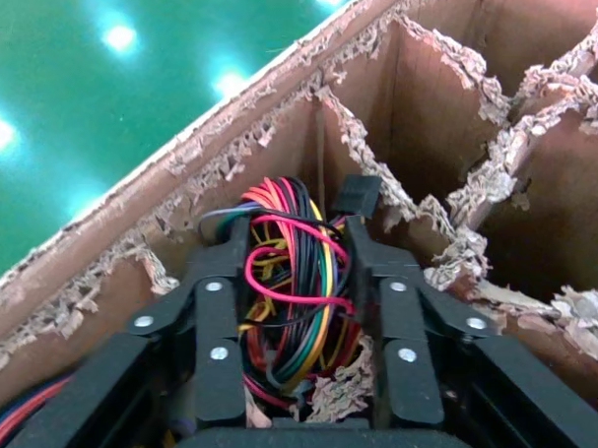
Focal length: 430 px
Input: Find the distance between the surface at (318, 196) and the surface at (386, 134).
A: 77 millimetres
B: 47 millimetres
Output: A
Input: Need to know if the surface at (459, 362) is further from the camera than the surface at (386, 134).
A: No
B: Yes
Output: A
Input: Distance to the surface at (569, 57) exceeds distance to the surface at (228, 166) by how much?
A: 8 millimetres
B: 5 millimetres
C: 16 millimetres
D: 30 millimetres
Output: D
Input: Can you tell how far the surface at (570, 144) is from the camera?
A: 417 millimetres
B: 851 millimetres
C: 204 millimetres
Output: C
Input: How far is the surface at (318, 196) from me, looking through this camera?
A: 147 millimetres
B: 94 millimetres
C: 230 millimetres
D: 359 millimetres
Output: C
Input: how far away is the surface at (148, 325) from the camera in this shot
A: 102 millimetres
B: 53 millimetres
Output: A
